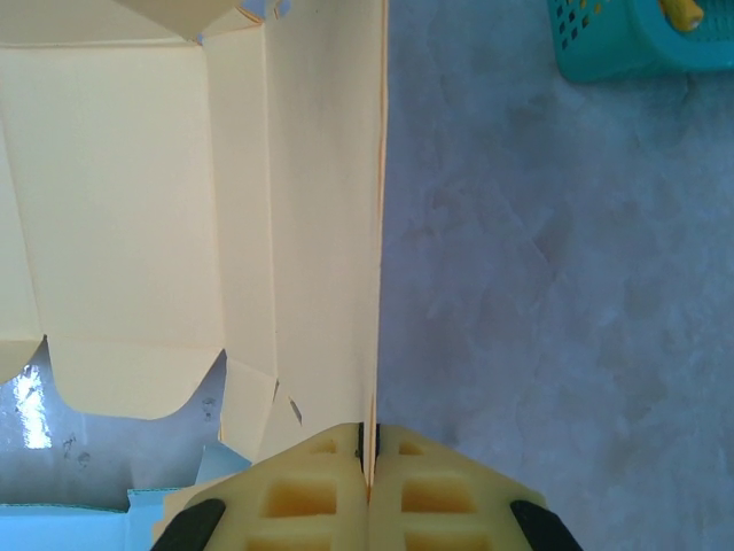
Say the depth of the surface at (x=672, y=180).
330 mm, roughly.
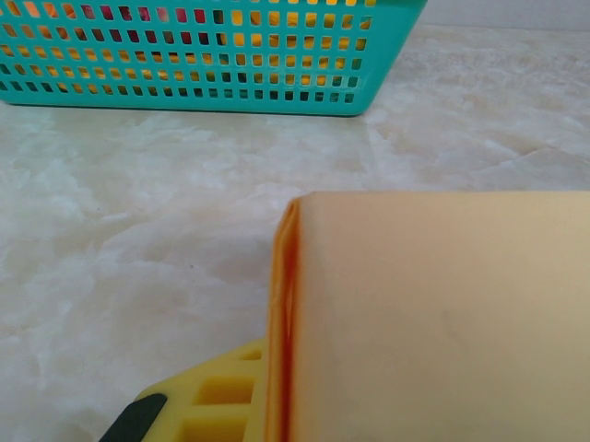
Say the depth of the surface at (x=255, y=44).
222 mm, roughly.
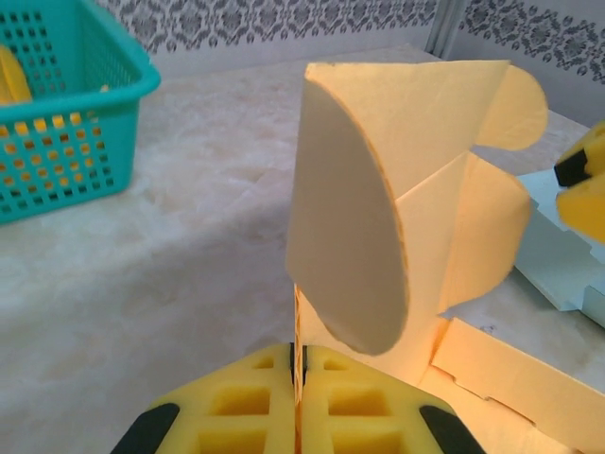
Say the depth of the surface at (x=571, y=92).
605 mm, roughly.
